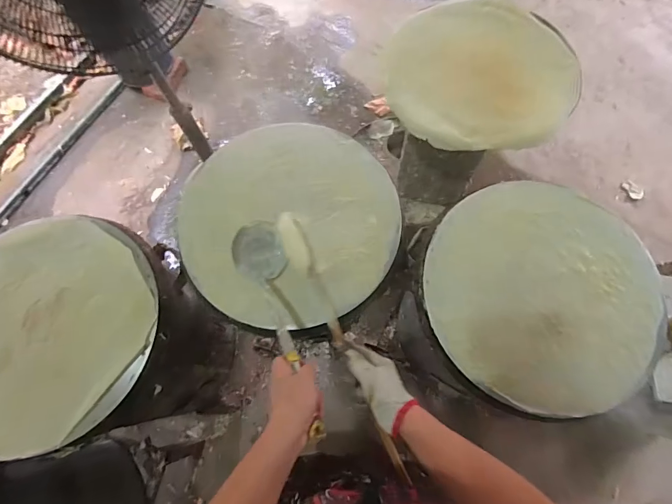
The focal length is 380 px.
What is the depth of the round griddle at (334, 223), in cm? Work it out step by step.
Edges: (177, 226), (401, 226)
Real size: about 40.3 cm
Size in pixels = 401 - 177 = 224 px
Distance = focal length * real size / size in pixels = 380 * 40.3 / 224 = 68.4 cm
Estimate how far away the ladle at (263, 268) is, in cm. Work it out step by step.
Edges: (237, 231), (324, 435)
Real size: about 31.7 cm
Size in pixels = sqrt((324 - 237)^2 + (435 - 231)^2) = 222 px
Distance = focal length * real size / size in pixels = 380 * 31.7 / 222 = 54.3 cm
